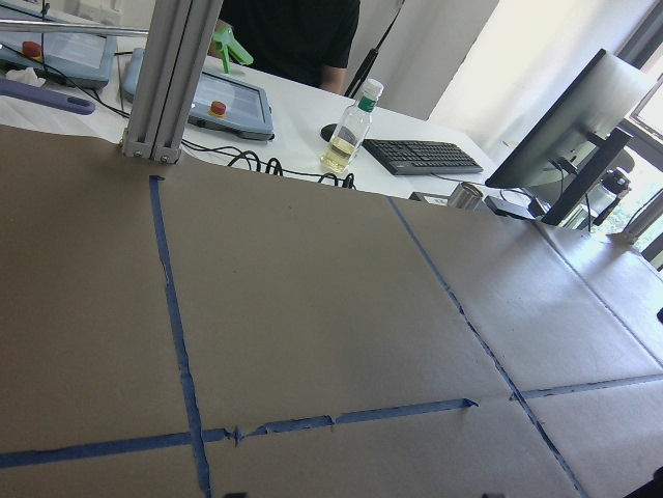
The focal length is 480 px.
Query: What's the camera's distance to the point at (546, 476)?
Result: 50.4 cm
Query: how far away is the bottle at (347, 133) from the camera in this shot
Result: 101.8 cm
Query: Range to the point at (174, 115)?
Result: 58.0 cm
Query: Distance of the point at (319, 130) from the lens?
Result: 119.3 cm
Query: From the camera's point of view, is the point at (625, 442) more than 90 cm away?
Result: no
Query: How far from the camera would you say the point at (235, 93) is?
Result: 107.1 cm
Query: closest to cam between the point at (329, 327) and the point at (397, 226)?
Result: the point at (329, 327)
